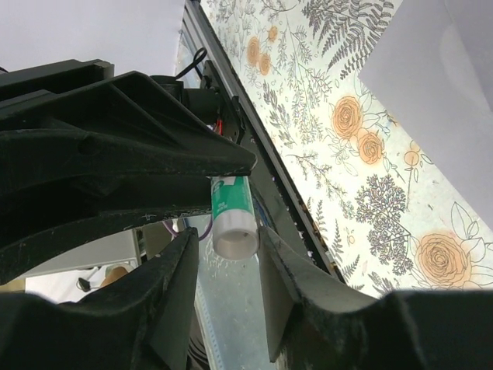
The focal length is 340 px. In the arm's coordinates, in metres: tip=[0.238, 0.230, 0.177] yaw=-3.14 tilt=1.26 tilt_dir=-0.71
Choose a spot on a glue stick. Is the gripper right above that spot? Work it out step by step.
Glue stick: at (234, 221)
Where the gripper would land: (477, 196)
Error right in the picture ≈ 0.009 m, ignoring height (the point only appears left of the landing spot because of the viewpoint)
Error up in the picture ≈ 0.007 m, ignoring height (the point only appears below the landing spot because of the viewpoint)
Picture right, in the arm's axes = (cos(yaw), sin(yaw)) = (cos(-3.14), sin(-3.14)) = (-1.000, -0.002)
Picture up, in the arm's axes = (-sin(yaw), cos(yaw)) = (0.002, -1.000)
Move = error right × picture right + error up × picture up = 0.009 × (-1.000, -0.002) + 0.007 × (0.002, -1.000) = (-0.009, -0.007) m
Goal = tip + move = (0.238, 0.230) + (-0.009, -0.007) = (0.229, 0.223) m
Length of the move = √((-0.009)² + (-0.007)²) = 0.011 m
Lined up (within 0.02 m)? 0.011 < 0.02, so yes
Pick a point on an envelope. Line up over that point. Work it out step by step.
Envelope: at (458, 73)
Where the gripper would land: (477, 196)
Error right in the picture ≈ -0.022 m
Error up in the picture ≈ 0.077 m
Picture right, in the arm's axes = (cos(yaw), sin(yaw)) = (cos(-3.14), sin(-3.14)) = (-1.000, -0.002)
Picture up, in the arm's axes = (-sin(yaw), cos(yaw)) = (0.002, -1.000)
Move = error right × picture right + error up × picture up = -0.022 × (-1.000, -0.002) + 0.077 × (0.002, -1.000) = (0.022, -0.077) m
Goal = tip + move = (0.238, 0.230) + (0.022, -0.077) = (0.260, 0.153) m
Length of the move = √(0.022² + (-0.077)²) = 0.080 m
Lined up already (within 0.02 m)? 0.080 ≥ 0.02, so no
